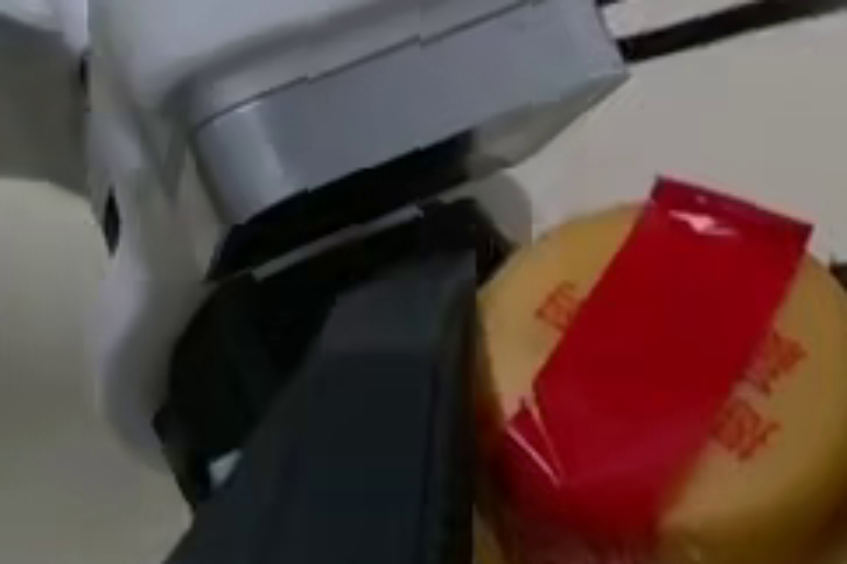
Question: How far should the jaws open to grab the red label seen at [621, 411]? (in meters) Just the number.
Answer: 0.011

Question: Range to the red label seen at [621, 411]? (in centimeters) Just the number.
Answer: 8.6

